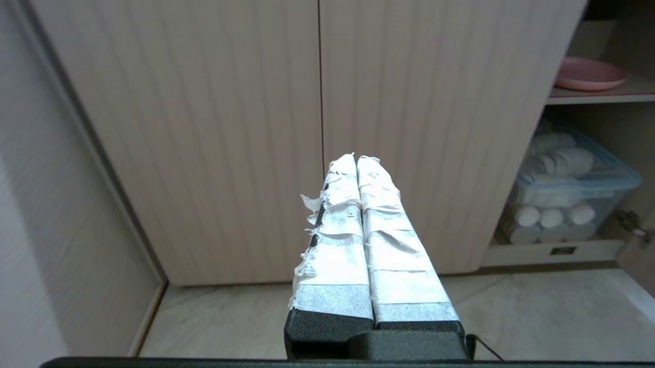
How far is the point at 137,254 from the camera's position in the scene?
33.22 inches

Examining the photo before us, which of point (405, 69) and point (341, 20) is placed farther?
point (405, 69)

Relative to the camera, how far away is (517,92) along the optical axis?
23.75 inches

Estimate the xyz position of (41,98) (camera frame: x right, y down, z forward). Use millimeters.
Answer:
(-490, -154, 568)

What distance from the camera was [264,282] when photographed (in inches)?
37.46

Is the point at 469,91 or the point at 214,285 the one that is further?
the point at 214,285

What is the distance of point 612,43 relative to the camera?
3.034ft

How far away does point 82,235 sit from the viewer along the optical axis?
652mm

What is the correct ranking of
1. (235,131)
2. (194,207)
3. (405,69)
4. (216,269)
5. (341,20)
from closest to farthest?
1. (341,20)
2. (405,69)
3. (235,131)
4. (194,207)
5. (216,269)

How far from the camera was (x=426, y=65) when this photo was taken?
567mm

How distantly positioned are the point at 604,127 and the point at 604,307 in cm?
49.9

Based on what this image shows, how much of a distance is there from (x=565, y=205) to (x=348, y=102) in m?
0.66

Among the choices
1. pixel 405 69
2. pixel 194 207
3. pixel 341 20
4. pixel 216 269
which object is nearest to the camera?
pixel 341 20

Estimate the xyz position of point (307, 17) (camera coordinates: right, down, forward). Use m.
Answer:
(-0.032, -0.263, 0.510)

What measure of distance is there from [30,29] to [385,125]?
611mm

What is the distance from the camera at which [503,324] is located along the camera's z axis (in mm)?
848

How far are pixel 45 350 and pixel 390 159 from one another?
27.57 inches

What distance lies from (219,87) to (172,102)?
3.62 inches

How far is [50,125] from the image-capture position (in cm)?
58.6

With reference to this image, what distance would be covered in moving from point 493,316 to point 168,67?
93.0 cm

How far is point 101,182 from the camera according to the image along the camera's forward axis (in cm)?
71.6

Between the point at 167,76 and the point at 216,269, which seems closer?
the point at 167,76

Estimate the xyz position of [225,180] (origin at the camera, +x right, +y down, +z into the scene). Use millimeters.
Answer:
(-212, -16, 694)
